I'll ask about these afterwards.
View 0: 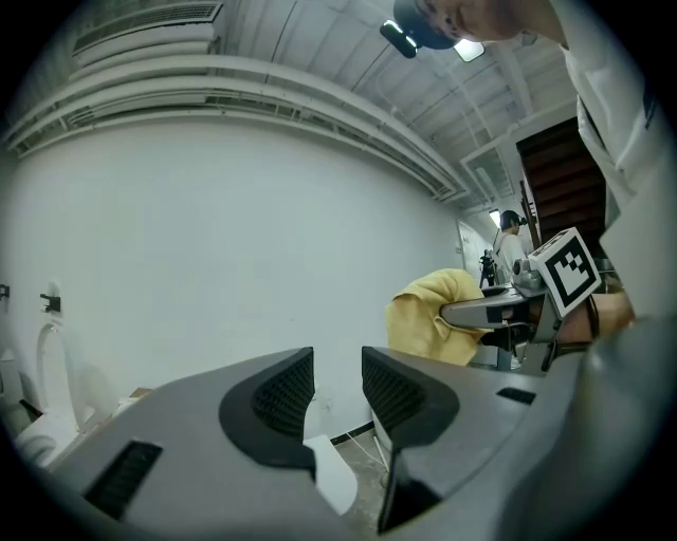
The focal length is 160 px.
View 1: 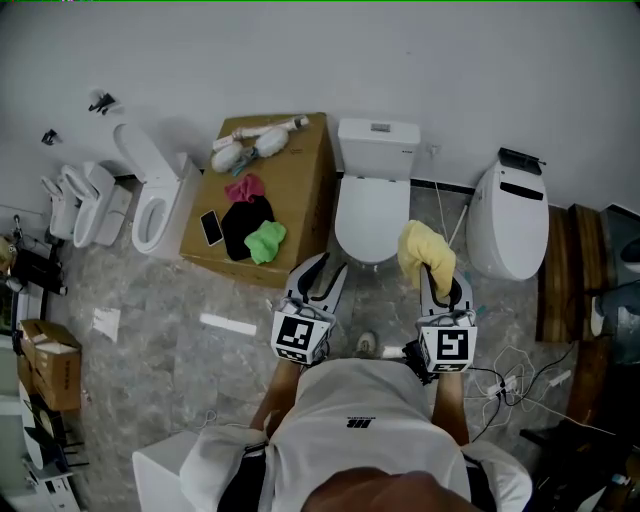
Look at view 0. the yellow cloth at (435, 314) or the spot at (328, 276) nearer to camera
The yellow cloth at (435, 314)
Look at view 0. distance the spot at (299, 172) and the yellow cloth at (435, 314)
52.1 inches
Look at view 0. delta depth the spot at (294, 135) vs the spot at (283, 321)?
9.2 inches
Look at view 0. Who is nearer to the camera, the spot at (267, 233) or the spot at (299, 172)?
The spot at (267, 233)
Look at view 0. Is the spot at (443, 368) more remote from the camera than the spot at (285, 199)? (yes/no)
No
